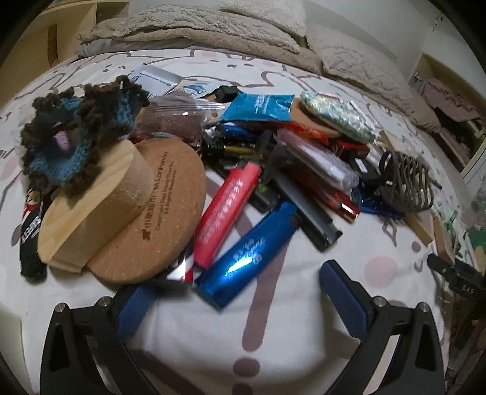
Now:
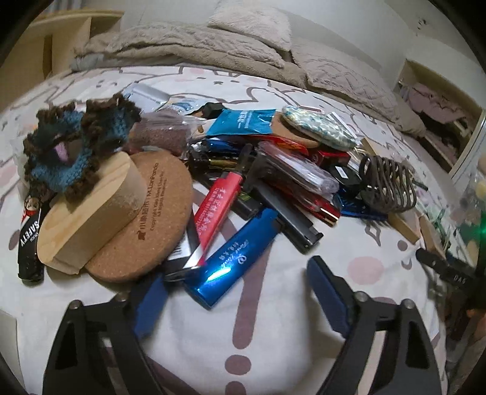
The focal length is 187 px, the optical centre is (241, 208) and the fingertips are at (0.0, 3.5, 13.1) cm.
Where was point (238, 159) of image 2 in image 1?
[255, 146]
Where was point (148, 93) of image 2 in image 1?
[157, 75]
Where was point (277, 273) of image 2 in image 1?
[293, 273]
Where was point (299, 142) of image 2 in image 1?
[319, 131]
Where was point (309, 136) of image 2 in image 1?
[330, 125]
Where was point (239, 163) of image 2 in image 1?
[256, 151]
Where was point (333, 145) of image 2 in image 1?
[354, 137]
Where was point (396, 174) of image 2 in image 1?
[416, 172]
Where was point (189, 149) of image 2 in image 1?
[202, 134]
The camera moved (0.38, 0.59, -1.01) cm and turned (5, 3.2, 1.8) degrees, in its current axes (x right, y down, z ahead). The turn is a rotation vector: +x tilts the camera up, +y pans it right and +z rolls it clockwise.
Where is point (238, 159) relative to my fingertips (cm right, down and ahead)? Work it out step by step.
In image 1: (255, 146)
Lens distortion: small
Corrected for the turn = (255, 146) rotated by (-5, -3.2, -1.8) degrees = (243, 164)
Parallax in x = 243 - 238 = 5 px, too small to triangulate
Depth ~ 15.4 cm
Right of the camera ~ -0.2 cm
Down from the camera ~ -4.2 cm
From the fingertips = (right, down, depth) - fingertips = (-0.2, -4.2, 15.4) - (0.0, 3.5, 13.1) = (-0.2, -7.7, 2.3) cm
If I closed now, would that point be between the fingertips? no
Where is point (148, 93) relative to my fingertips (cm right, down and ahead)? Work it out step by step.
In image 1: (157, 75)
Lens distortion: too large to triangulate
Depth ~ 16.1 cm
Right of the camera ~ -10.4 cm
Down from the camera ~ -12.8 cm
From the fingertips = (right, down, depth) - fingertips = (-10.4, -12.8, 16.1) - (0.0, 3.5, 13.1) = (-10.4, -16.3, 3.0) cm
If I closed now, would that point be between the fingertips? no
